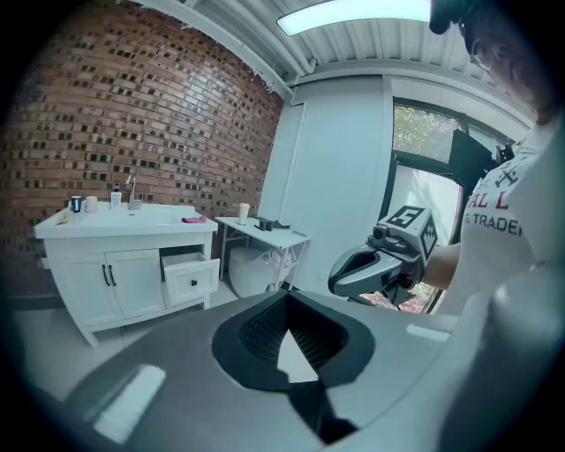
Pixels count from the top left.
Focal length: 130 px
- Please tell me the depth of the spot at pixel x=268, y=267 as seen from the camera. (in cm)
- 109.9 cm
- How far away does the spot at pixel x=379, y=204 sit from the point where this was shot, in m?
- 1.114 m
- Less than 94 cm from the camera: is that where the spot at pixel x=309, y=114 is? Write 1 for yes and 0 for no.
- 0
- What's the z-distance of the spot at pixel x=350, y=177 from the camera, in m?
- 1.264 m
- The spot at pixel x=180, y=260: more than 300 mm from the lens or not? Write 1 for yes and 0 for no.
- 1
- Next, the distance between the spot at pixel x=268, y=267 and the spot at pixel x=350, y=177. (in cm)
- 121.1 cm
